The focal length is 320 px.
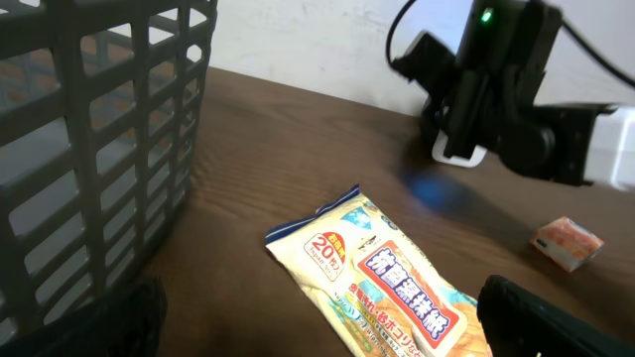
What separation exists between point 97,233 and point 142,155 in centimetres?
4.5

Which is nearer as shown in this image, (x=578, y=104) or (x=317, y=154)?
(x=578, y=104)

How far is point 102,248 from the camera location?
170mm

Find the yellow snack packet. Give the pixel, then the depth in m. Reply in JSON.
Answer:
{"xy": [387, 277], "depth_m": 0.268}

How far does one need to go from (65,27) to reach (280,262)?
0.771ft

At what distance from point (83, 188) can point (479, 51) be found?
0.998 feet

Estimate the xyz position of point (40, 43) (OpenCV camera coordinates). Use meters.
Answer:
(-0.079, -0.039, 0.091)

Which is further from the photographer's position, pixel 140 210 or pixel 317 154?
pixel 317 154

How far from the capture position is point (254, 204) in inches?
13.39

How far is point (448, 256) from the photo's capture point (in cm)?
35.4

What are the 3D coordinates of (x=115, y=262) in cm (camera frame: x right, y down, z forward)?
(-12.7, 5.2, 19.9)

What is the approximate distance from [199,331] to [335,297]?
104 mm

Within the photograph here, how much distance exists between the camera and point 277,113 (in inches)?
19.67

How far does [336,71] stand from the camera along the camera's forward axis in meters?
0.57

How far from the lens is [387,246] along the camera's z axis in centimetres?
28.8

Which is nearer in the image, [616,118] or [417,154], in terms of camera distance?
[616,118]

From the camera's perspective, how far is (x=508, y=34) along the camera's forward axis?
10.46 inches

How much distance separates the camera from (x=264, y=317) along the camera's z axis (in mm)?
251
